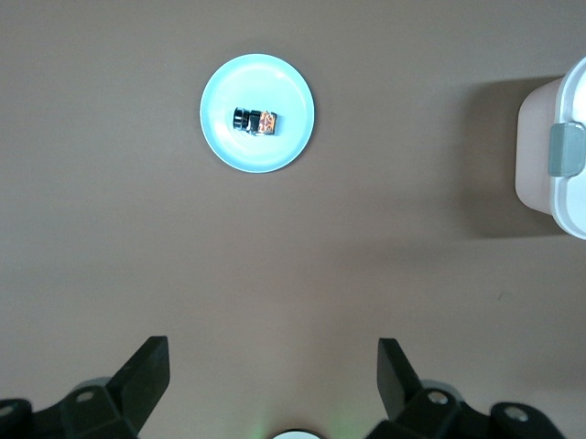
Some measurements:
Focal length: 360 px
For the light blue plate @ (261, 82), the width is 7.3in.
